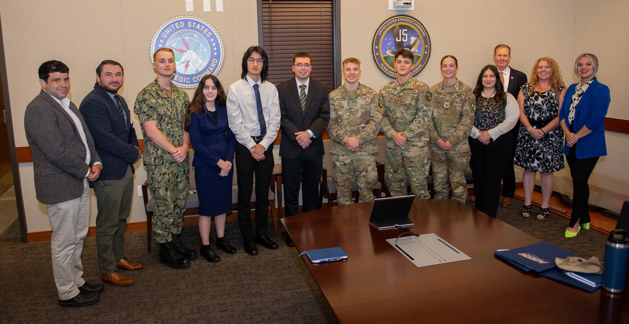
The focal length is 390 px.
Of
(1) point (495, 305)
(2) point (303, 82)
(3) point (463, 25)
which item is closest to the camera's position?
(1) point (495, 305)

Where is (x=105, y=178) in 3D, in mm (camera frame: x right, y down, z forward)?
(-1563, 123, 2938)

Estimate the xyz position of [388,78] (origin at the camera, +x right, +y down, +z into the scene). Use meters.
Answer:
(0.92, -1.03, 4.83)

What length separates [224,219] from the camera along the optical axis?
11.8ft

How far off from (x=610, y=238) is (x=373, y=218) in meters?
1.08

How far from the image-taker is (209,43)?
14.0 feet

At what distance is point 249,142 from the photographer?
11.1ft

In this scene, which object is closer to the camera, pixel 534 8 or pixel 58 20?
pixel 58 20

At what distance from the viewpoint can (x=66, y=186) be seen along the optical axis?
8.48ft

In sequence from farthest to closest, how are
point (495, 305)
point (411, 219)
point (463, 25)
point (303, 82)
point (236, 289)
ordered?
point (463, 25), point (303, 82), point (236, 289), point (411, 219), point (495, 305)

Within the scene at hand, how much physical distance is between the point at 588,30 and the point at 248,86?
15.0ft

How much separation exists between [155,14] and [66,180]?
2.26 m

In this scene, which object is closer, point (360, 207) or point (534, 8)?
point (360, 207)

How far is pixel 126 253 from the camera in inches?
146

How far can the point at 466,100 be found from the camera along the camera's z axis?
151 inches

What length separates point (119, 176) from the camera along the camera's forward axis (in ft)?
9.80

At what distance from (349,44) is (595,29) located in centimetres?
320

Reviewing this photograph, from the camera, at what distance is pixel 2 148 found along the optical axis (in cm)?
652

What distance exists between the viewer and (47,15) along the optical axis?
3854 millimetres

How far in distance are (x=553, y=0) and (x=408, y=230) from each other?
4.72 meters

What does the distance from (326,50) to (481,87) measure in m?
1.78

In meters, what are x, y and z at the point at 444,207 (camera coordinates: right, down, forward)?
(0.84, 0.30, 2.52)

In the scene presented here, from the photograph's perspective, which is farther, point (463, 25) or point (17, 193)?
point (463, 25)
